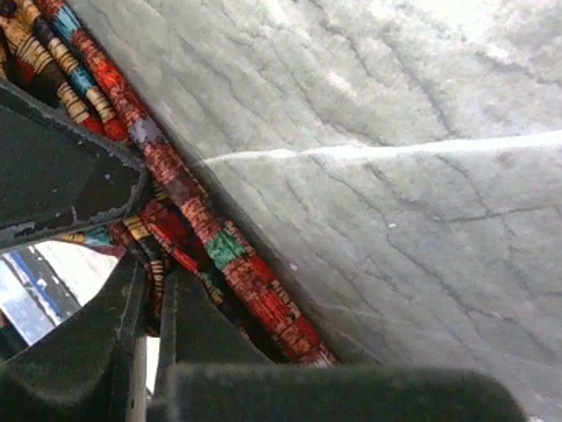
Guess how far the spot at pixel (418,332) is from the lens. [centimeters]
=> Approx. 10.3 centimeters.
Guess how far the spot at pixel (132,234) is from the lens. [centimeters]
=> Approx. 13.0 centimeters.
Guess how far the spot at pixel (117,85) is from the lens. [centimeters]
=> Approx. 11.8 centimeters.
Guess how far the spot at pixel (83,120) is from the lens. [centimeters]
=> Approx. 12.3 centimeters.
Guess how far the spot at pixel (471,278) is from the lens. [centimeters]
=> Approx. 8.6 centimeters.
